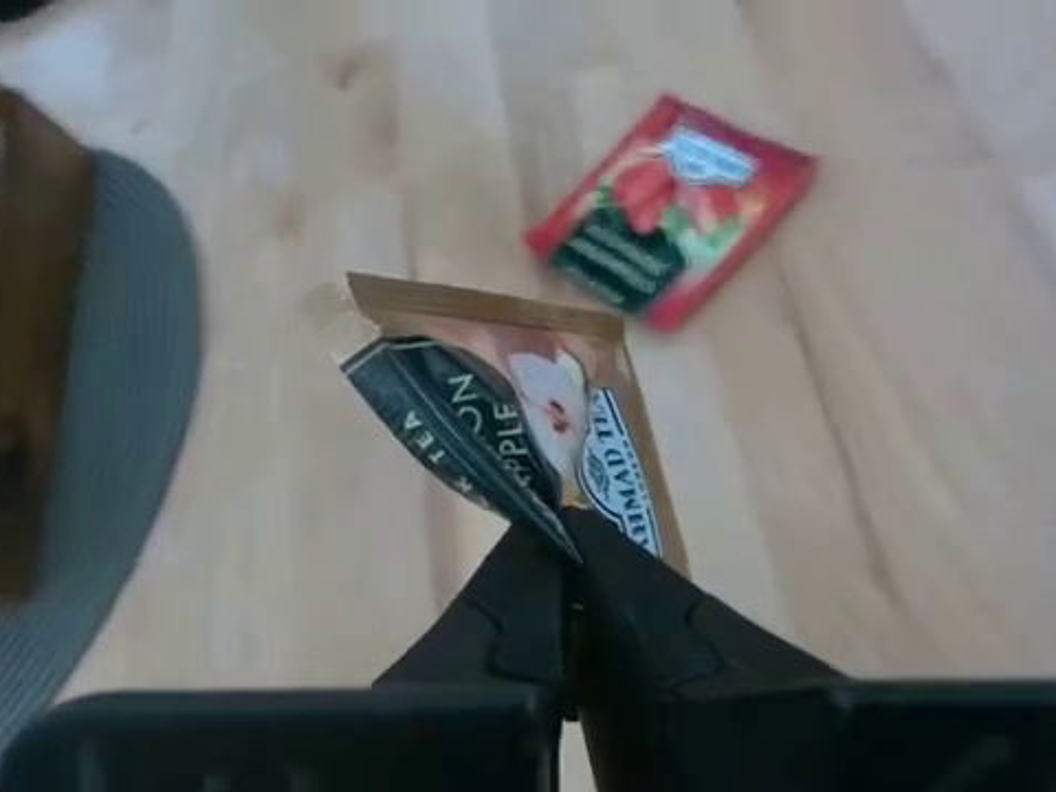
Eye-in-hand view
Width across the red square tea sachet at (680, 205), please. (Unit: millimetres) 73mm
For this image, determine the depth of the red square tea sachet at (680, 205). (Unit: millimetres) 233mm
